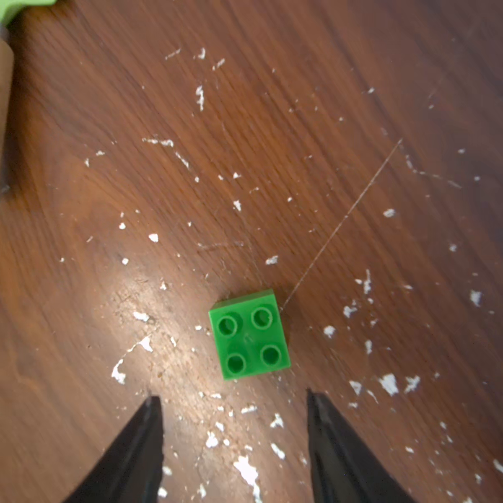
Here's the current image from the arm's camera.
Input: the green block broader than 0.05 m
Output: no
